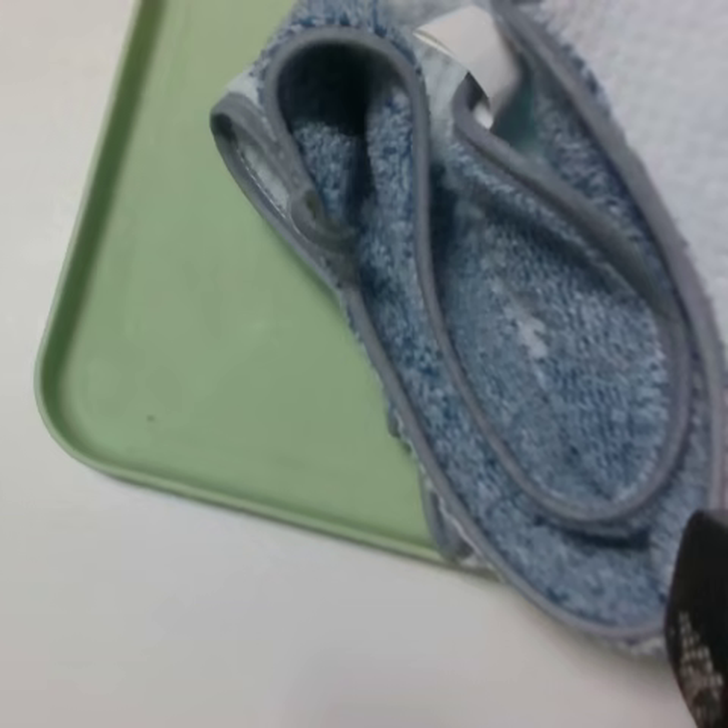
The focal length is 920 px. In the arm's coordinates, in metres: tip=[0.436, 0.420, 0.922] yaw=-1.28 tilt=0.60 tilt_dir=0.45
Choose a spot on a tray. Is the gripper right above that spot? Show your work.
Tray: pixel (203, 375)
Going straight down, the gripper lands at: (322, 560)
Gap right in the picture ~ -0.041 m
Gap up in the picture ~ 0.065 m
Picture right, in the arm's axes = (cos(yaw), sin(yaw)) = (cos(-1.28), sin(-1.28)) = (0.287, -0.958)
Picture up, in the arm's axes = (-sin(yaw), cos(yaw)) = (0.958, 0.287)
Move = gap right * picture right + gap up * picture up = -0.041 * (0.287, -0.958) + 0.065 * (0.958, 0.287) = (0.051, 0.058) m
Goal = tip + move = (0.436, 0.420) + (0.051, 0.058) = (0.487, 0.478) m
Length of the move = sqrt(0.051**2 + 0.058**2) = 0.077 m
Lined up (within 0.02 m)? 0.077 >= 0.02, so no
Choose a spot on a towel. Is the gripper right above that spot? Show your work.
Towel: pixel (507, 269)
Going straight down, the gripper lands at: (322, 560)
Gap right in the picture ~ 0.055 m
Gap up in the picture ~ 0.080 m
Picture right, in the arm's axes = (cos(yaw), sin(yaw)) = (cos(-1.28), sin(-1.28)) = (0.287, -0.958)
Picture up, in the arm's axes = (-sin(yaw), cos(yaw)) = (0.958, 0.287)
Move = gap right * picture right + gap up * picture up = 0.055 * (0.287, -0.958) + 0.080 * (0.958, 0.287) = (0.092, -0.030) m
Goal = tip + move = (0.436, 0.420) + (0.092, -0.030) = (0.528, 0.390) m
Length of the move = sqrt(0.092**2 + (-0.030)**2) = 0.097 m
Lined up (within 0.02 m)? 0.097 >= 0.02, so no
